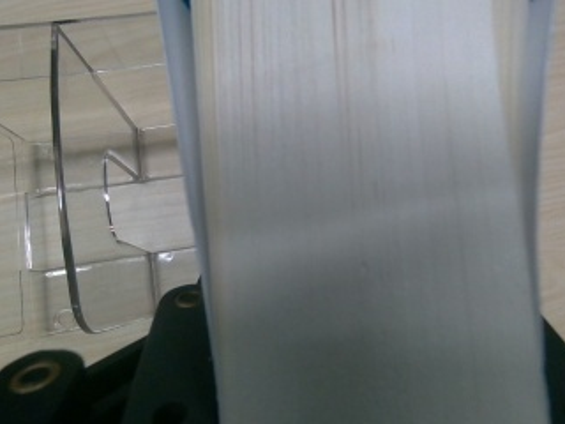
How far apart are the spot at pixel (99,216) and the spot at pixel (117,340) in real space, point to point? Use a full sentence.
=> The distance from the spot at pixel (99,216) to the spot at pixel (117,340) is 11.7 cm.
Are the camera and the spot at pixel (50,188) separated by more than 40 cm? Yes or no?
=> No
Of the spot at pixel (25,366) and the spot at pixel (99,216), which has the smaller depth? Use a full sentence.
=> Between the spot at pixel (25,366) and the spot at pixel (99,216), the lens is nearest to the spot at pixel (25,366).
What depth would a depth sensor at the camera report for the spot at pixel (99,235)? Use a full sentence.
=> In camera coordinates, the spot at pixel (99,235) has a depth of 19.4 cm.
